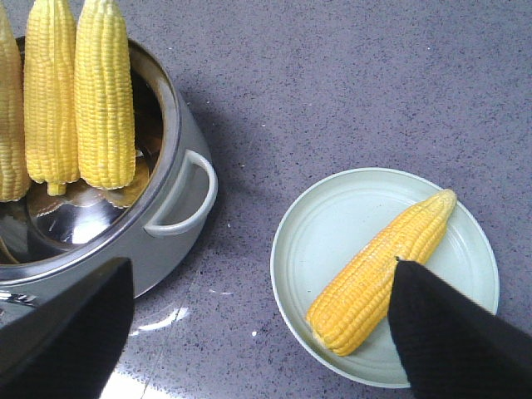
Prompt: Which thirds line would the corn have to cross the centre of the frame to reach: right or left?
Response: Left

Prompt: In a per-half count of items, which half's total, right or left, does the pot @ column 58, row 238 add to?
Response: Left

